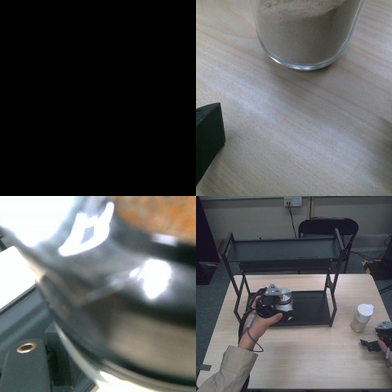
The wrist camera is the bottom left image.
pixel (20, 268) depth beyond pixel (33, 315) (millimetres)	75
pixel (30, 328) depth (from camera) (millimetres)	329
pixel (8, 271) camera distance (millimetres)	417
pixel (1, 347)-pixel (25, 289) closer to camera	pixel (1, 347)
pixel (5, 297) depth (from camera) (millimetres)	379
